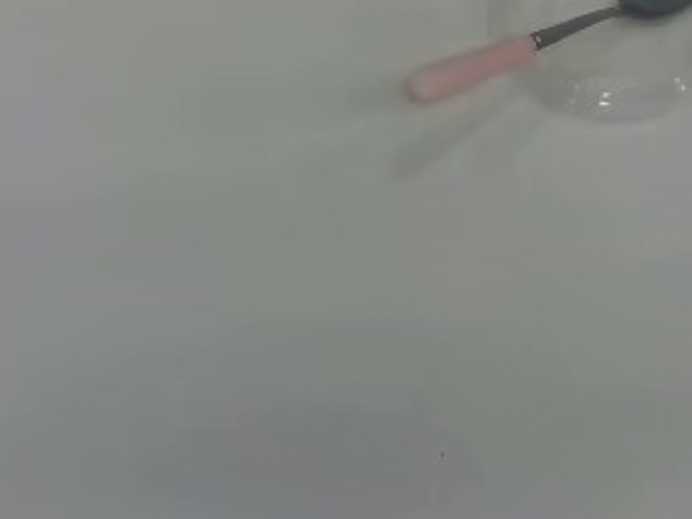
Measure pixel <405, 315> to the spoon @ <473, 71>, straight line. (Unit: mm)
around 107 mm
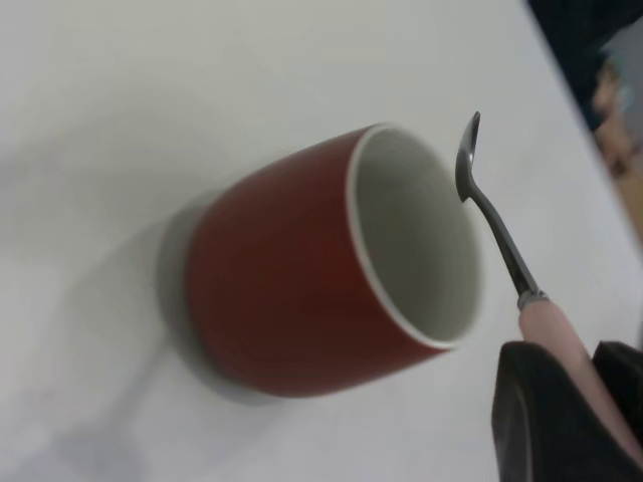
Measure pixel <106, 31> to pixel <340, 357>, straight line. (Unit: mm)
around 163 mm
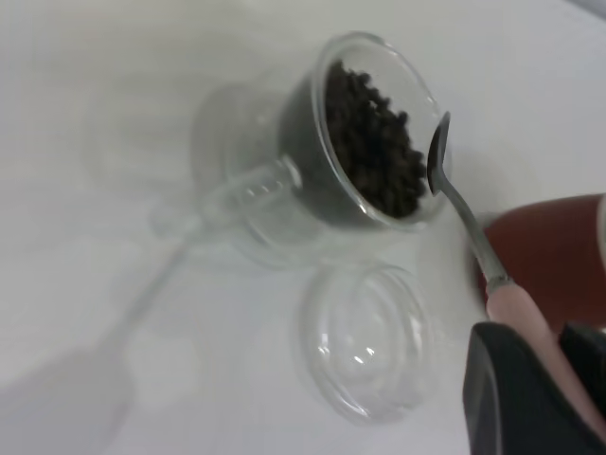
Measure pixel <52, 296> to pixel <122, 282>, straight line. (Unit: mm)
around 28 mm
